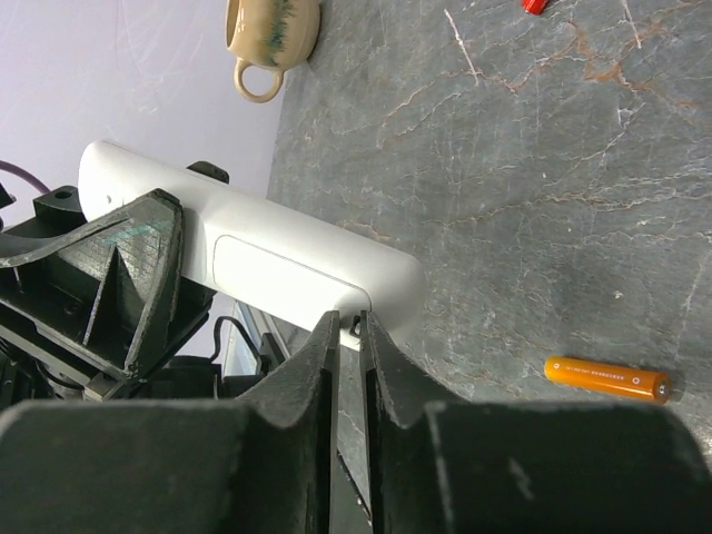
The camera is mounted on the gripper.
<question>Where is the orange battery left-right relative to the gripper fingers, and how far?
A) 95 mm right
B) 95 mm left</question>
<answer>A</answer>
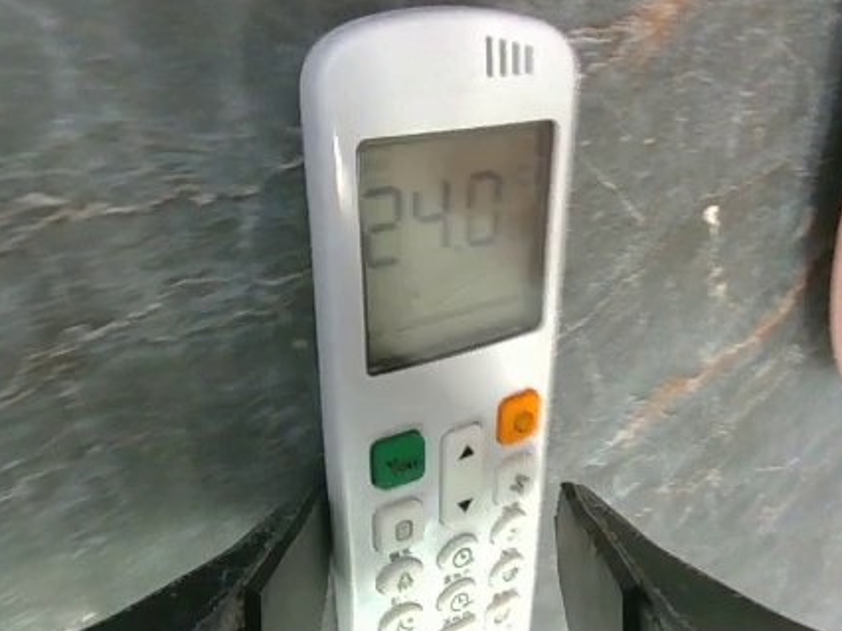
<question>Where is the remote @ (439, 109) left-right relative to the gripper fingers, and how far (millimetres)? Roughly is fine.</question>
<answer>1 mm right</answer>
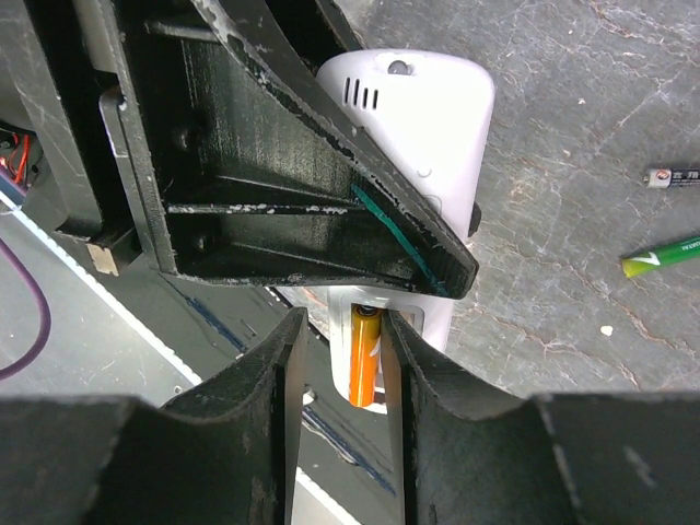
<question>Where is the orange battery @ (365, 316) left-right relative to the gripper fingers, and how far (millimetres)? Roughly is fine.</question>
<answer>8 mm right</answer>
